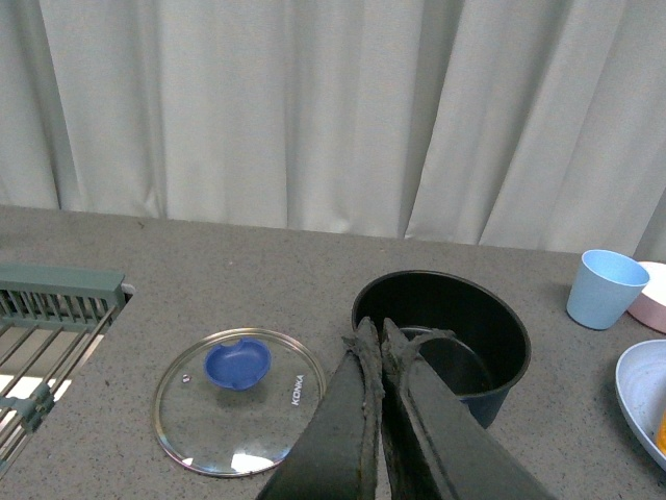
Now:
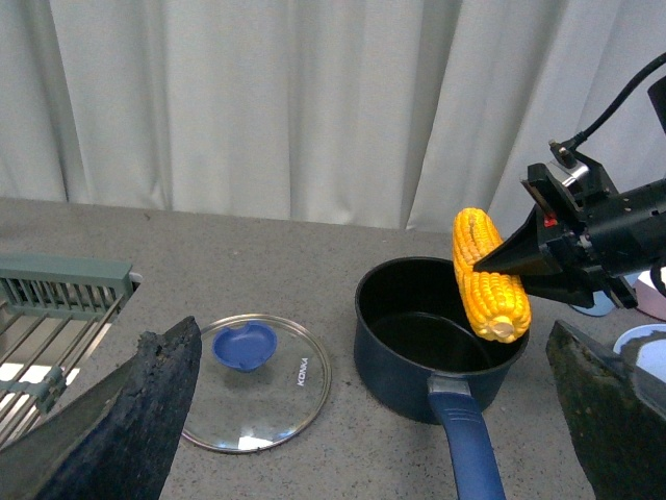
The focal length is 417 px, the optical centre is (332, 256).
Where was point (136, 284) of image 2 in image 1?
[129, 296]
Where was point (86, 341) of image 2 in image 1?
[78, 353]
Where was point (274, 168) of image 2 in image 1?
[270, 176]
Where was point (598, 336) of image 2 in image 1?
[601, 352]
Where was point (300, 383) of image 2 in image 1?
[294, 403]
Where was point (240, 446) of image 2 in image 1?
[233, 469]
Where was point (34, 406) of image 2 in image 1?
[20, 425]
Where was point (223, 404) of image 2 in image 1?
[215, 424]
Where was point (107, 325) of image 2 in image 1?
[99, 337]
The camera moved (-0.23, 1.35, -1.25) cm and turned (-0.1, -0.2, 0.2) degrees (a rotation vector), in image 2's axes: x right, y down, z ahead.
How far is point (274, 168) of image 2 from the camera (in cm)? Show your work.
In image 1: (270, 176)
Lens distortion: small
Corrected for the turn = (270, 176) rotated by (0.1, 0.2, -0.2) degrees = (271, 176)
Shift in y = 176 - 168 = 8 px, too small to triangulate
Estimated depth ~ 65.4 cm
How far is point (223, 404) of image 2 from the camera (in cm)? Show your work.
In image 1: (215, 424)
Lens distortion: small
Corrected for the turn = (215, 424) rotated by (0.1, 0.2, -0.2) degrees = (217, 423)
Shift in y = 423 - 404 = 19 px
Pixels from centre = 423 - 256 = 167 px
Depth = (focal length * move down - pixels from centre * move ahead) / shift = (417 * 1.35 - 167 * (-1.25)) / 19 = (562.95 - (-208.75)) / 19 = 771.7 / 19 = 40.6 cm
